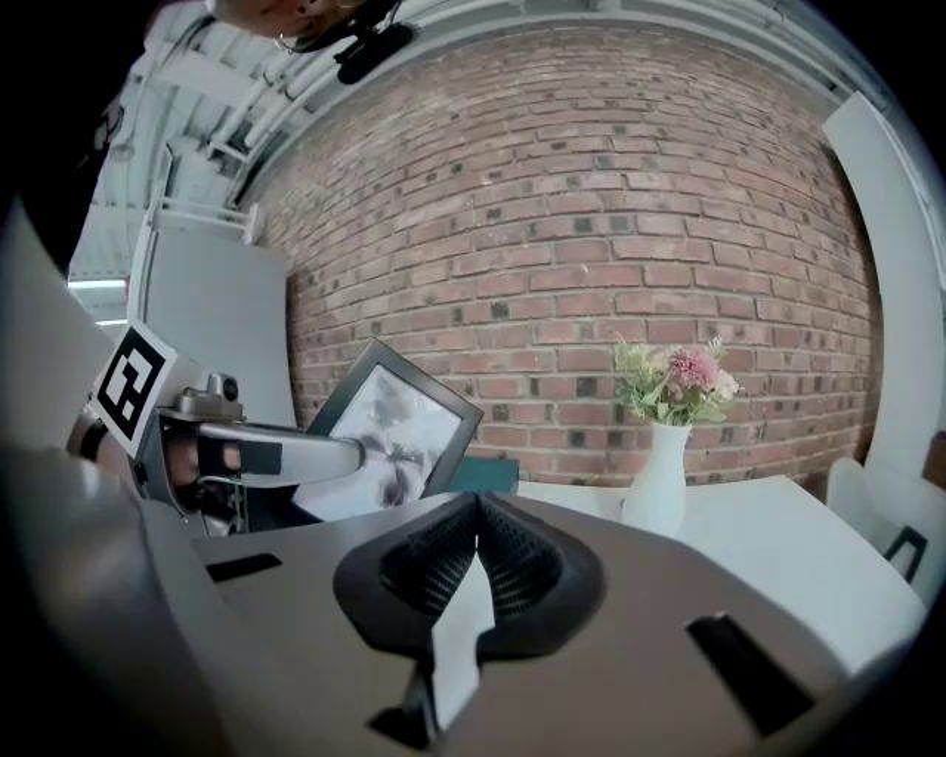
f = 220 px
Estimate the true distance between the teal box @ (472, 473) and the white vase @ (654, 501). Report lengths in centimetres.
33.4
